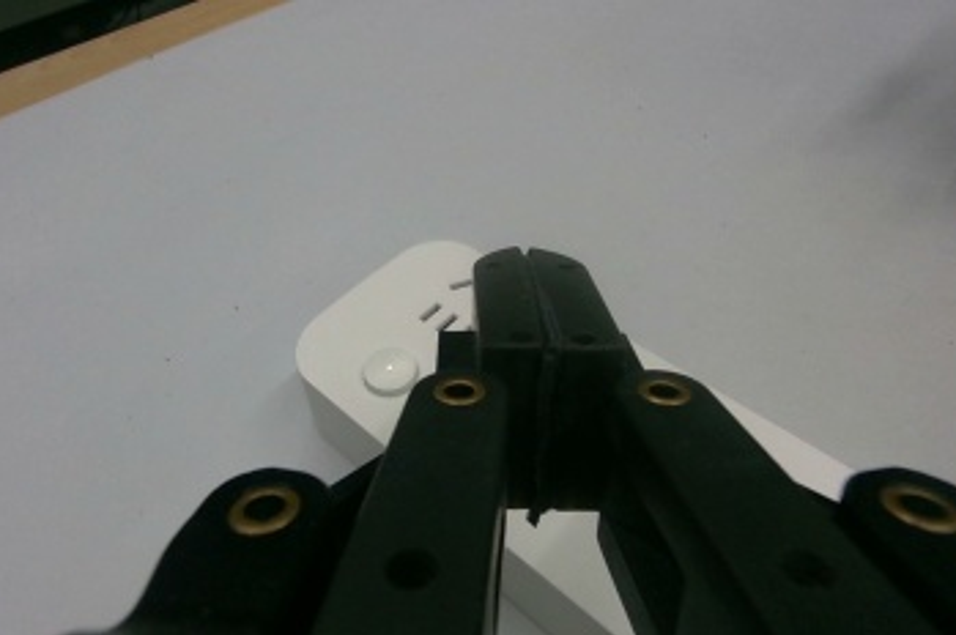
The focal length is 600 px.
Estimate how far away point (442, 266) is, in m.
0.187
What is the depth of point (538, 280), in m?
0.101
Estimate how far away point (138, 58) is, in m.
0.369
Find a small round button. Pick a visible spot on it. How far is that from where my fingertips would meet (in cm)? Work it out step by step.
Where the fingertips would meet: at (535, 339), depth ~ 11.2 cm
Small round button: at (387, 370), depth ~ 16.0 cm
Forward = object depth - fingertip depth = 16.0 - 11.2 = 4.8 cm
Right of the fingertips ~ -3.5 cm
Down from the fingertips ~ 0.9 cm
Straight-line distance = sqrt(forward**2 + right**2 + down**2) = sqrt(4.8**2 + (-3.5)**2 + 0.9**2) = 6.0 cm
